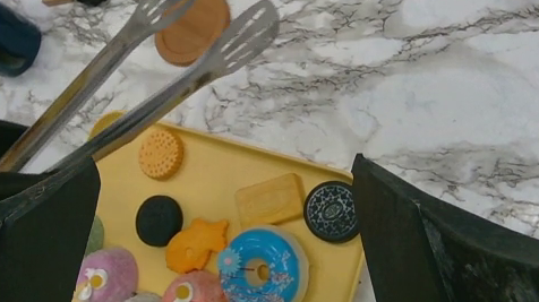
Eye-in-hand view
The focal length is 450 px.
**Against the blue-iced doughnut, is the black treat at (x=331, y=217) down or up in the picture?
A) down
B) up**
B

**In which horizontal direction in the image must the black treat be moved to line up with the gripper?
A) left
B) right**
A

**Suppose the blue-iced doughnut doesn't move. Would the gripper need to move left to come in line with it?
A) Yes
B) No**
B

